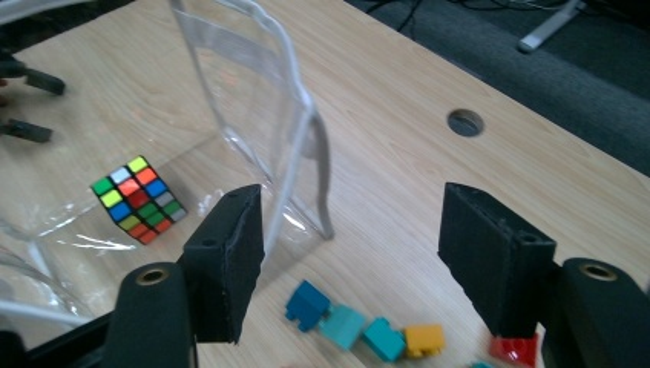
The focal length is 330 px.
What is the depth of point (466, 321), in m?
0.315
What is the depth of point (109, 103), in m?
0.444
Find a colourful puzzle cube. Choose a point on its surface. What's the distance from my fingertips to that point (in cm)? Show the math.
Where the fingertips would meet: at (350, 209), depth ≈ 11.2 cm
Colourful puzzle cube: at (134, 195), depth ≈ 31.2 cm
Forward = object depth − fingertip depth = 31.2 − 11.2 = 20.0 cm
Right of the fingertips ≈ -18.7 cm
Down from the fingertips ≈ 0.1 cm
Total distance = √(forward² + right² + down²) = √(20.0² + (-18.7)² + 0.1²) = 27.4 cm
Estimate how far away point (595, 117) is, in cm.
129.9
